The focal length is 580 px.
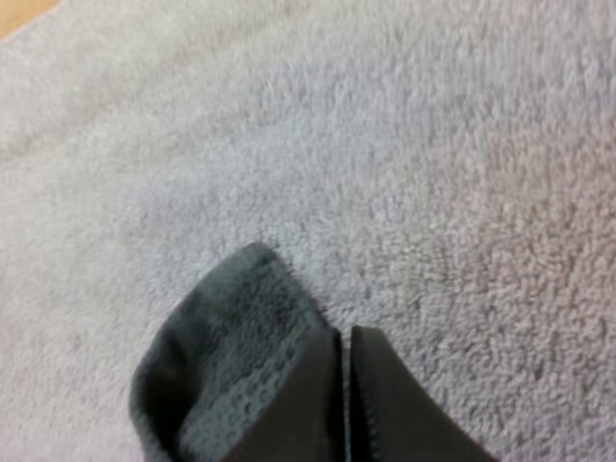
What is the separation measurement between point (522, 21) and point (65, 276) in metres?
0.238

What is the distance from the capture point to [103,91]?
0.316 m

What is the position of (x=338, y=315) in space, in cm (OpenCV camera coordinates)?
(0.8, 2.5, 19.6)

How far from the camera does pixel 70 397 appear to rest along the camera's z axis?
0.272 meters

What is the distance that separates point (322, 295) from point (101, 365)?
0.401 feet

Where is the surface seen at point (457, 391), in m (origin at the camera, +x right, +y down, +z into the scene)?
(0.040, 0.043, 0.167)

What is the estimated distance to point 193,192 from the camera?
254 mm

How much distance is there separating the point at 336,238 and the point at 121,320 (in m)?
0.116

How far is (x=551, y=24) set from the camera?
0.575ft

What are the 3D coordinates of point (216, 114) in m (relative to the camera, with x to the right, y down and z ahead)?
(-0.043, -0.055, 0.257)

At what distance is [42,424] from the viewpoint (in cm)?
28.0

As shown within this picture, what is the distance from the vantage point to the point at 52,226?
0.315m

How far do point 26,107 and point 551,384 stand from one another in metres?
0.341

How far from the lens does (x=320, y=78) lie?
226 millimetres

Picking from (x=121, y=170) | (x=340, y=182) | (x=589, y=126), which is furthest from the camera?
(x=121, y=170)

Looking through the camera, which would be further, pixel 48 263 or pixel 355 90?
pixel 48 263

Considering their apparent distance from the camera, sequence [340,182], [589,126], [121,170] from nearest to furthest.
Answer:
[589,126]
[340,182]
[121,170]

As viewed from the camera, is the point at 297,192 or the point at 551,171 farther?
the point at 297,192

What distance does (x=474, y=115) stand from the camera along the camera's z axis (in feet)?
0.602

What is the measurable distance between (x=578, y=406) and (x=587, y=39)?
10.1cm

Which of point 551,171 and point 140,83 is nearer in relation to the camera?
point 551,171

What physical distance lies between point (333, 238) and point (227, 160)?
6.8 centimetres

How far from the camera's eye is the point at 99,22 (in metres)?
0.335
